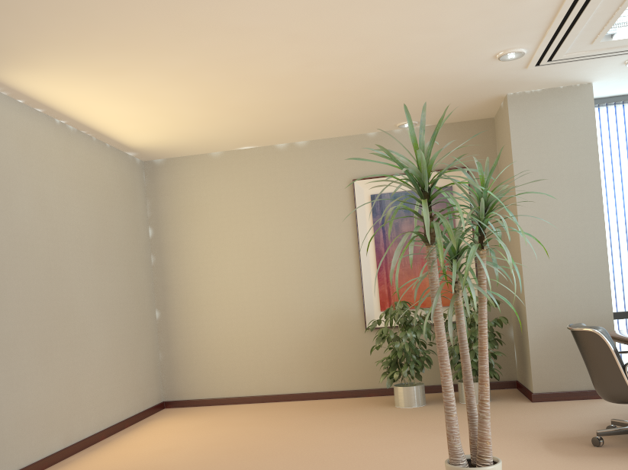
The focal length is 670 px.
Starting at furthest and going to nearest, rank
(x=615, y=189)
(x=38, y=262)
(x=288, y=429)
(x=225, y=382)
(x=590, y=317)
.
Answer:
(x=225, y=382)
(x=615, y=189)
(x=590, y=317)
(x=288, y=429)
(x=38, y=262)

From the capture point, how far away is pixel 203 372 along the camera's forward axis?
797 cm

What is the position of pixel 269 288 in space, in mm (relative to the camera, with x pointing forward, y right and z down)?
(7941, -526, 635)

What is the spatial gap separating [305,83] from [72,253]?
2635 mm

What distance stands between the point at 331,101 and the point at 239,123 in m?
1.02

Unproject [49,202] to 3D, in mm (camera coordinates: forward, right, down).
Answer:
(5875, -2333, -289)

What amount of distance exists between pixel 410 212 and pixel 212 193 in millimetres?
2355

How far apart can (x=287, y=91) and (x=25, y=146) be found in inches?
89.7

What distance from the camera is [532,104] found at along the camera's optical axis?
6795mm

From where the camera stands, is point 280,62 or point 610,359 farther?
point 280,62

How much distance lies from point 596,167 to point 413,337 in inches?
93.9

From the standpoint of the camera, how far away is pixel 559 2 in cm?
472

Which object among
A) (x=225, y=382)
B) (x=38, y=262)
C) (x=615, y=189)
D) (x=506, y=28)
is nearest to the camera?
(x=506, y=28)

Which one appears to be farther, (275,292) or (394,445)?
(275,292)

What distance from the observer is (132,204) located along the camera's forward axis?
7759mm

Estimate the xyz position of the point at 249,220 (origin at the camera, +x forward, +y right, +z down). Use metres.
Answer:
(8.04, -0.77, -0.17)

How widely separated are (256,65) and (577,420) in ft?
12.8

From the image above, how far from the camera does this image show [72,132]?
6.48m

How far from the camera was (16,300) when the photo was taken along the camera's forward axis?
5.17 meters

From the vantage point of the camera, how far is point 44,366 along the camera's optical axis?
546 centimetres

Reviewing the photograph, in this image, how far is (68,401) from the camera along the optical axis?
5768 mm

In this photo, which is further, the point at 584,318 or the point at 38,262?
the point at 584,318

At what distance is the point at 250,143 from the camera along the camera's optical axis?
7884mm
